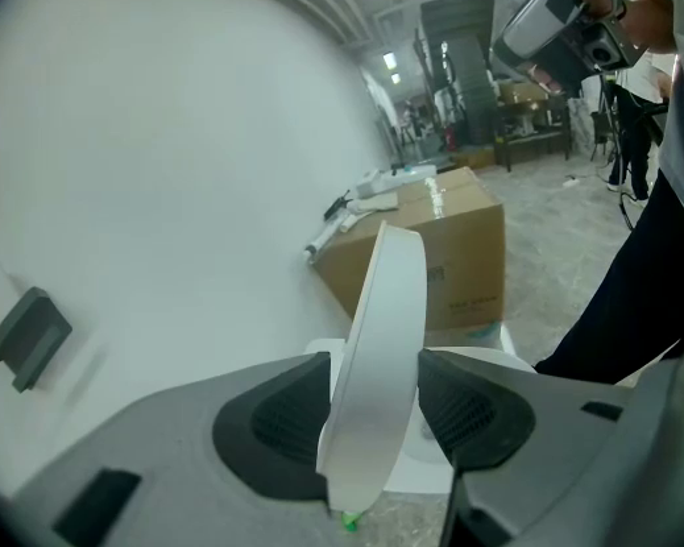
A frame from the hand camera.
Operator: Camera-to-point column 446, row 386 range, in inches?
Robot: 2.7 inches
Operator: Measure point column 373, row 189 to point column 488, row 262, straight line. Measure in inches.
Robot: 34.5 inches
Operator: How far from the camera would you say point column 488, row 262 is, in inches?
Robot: 25.5 inches
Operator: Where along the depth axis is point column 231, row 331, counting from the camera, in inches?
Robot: 22.0 inches
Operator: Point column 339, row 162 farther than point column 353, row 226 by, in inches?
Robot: 16.4 inches
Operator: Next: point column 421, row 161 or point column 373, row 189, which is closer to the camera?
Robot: Point column 373, row 189
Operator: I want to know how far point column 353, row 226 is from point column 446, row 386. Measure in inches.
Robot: 35.0 inches
